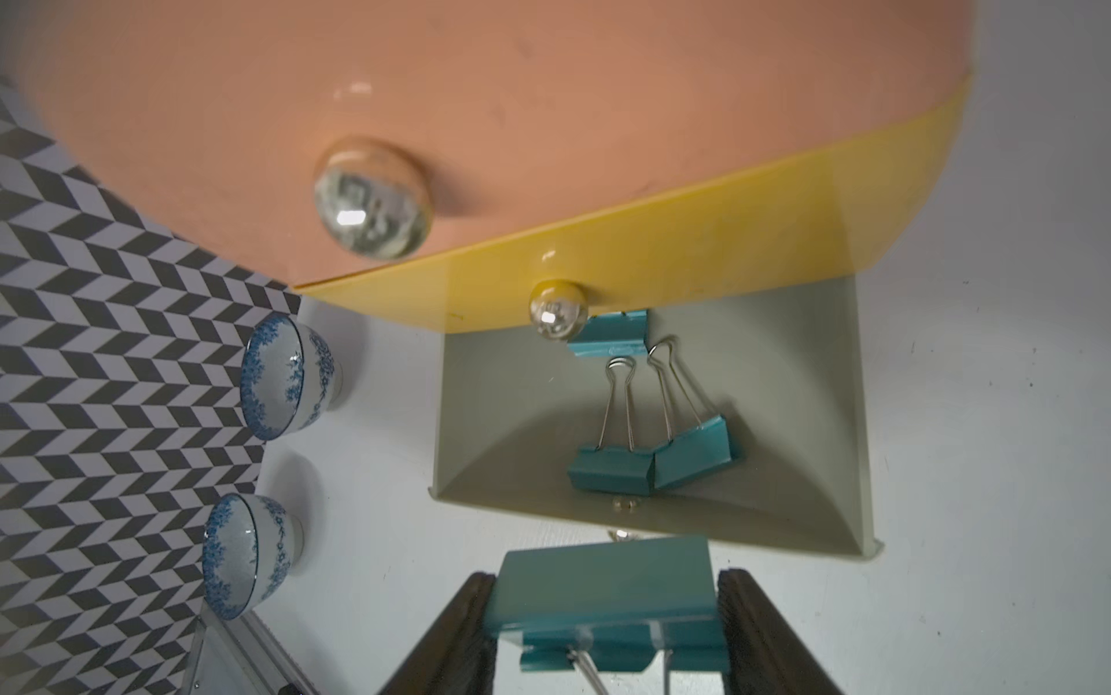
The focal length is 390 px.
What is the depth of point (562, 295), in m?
0.130
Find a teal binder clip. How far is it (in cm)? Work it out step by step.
Pixel: (700, 452)
Edge pixels: (648, 355), (701, 475)
Apparent size = sqrt((701 - 648)^2 + (475 - 355)^2) = 131 px
True size ≈ 7.3 cm
Distance = focal length * true size / apparent size = 390 * 7.3 / 131 = 21.7 cm
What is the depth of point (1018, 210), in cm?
19.3
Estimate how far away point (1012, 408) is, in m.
0.186
